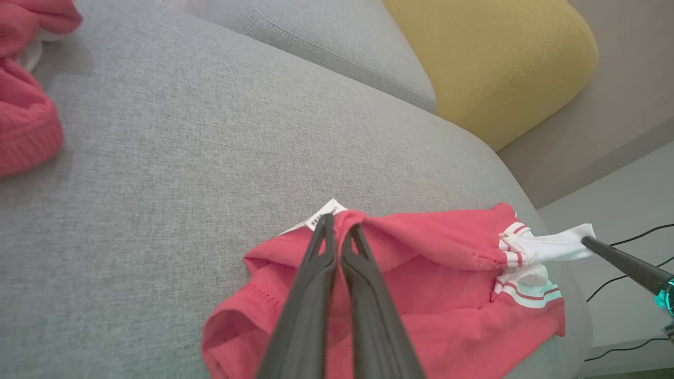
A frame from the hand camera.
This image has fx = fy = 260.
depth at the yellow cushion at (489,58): 64 centimetres.
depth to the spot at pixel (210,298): 13 centimetres.
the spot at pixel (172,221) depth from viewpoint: 14 centimetres.
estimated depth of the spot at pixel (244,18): 42 centimetres.
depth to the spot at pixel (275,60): 29 centimetres.
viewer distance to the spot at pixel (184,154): 16 centimetres.
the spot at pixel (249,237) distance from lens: 16 centimetres.
